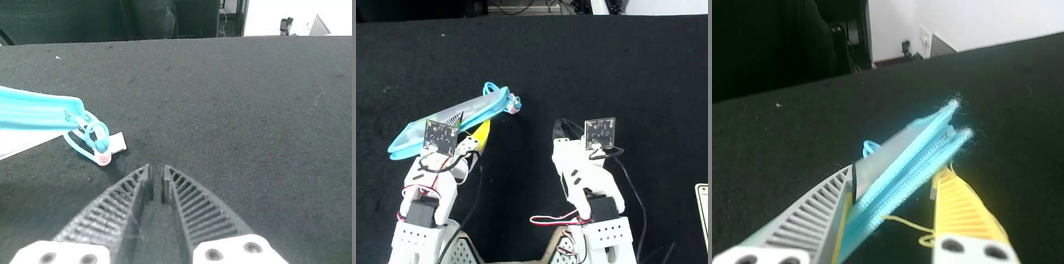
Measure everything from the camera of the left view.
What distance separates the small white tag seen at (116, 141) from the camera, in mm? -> 269 mm.
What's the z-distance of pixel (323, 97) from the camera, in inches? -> Estimated at 11.3 in.
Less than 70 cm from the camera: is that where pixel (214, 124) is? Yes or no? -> yes
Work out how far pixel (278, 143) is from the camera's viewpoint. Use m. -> About 0.253 m.
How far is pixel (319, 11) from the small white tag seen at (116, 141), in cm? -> Close to 110.5 cm.
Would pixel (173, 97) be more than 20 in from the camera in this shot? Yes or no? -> no
